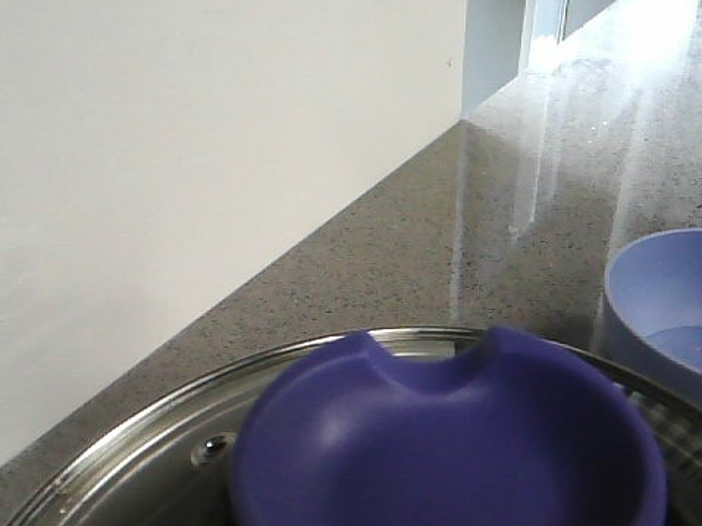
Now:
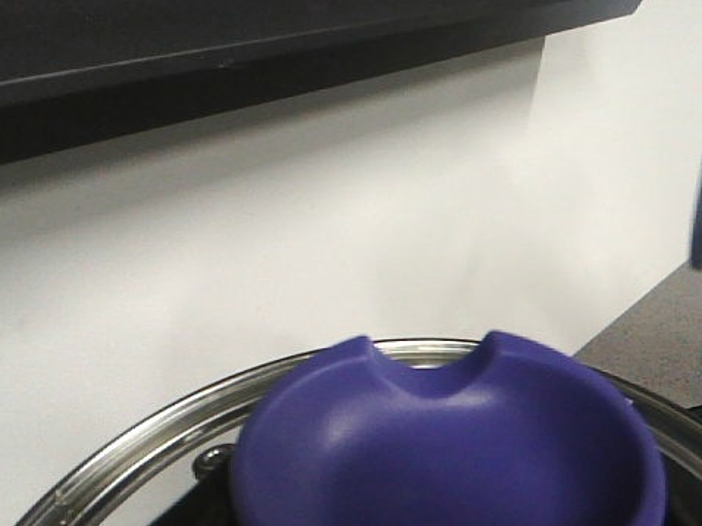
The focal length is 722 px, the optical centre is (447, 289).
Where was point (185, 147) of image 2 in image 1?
out of view
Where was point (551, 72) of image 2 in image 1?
out of view
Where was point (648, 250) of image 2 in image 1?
[365, 131]
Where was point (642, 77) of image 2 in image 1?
out of view
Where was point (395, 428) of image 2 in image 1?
moved
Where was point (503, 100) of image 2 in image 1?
out of view
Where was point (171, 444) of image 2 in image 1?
moved
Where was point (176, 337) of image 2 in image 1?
out of view
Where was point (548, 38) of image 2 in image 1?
out of view
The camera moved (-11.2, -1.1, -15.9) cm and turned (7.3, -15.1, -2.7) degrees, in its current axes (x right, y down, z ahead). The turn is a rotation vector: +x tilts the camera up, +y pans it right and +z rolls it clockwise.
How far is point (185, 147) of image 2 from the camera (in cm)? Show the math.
In image 1: out of view, so can't triangulate
Depth by eye ≈ 31.4 cm
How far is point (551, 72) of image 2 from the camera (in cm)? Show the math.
In image 1: out of view, so can't triangulate
Depth by eye ≈ 52.1 cm
